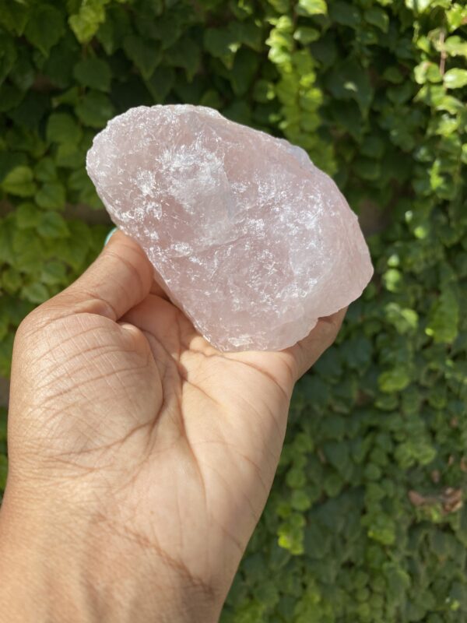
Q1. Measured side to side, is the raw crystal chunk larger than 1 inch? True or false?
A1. True

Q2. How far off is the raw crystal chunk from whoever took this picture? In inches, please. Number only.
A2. 13.0

